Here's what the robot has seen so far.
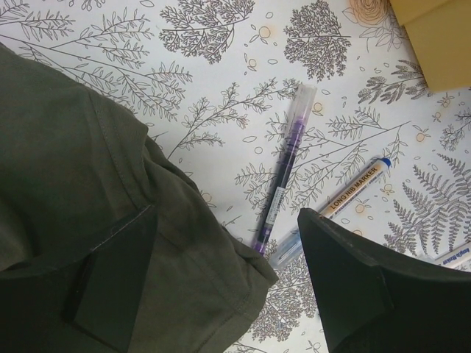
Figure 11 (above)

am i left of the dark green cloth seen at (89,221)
no
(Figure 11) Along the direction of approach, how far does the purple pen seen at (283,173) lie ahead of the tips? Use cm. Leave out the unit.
6.7
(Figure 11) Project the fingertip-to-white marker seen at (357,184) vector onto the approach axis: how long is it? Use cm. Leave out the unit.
6.9
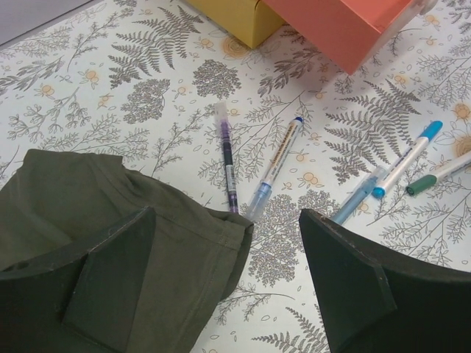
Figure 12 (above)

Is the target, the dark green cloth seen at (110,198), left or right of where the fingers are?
left
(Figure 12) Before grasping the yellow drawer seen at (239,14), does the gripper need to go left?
no
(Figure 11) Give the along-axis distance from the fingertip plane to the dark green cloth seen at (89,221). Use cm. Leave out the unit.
1.2
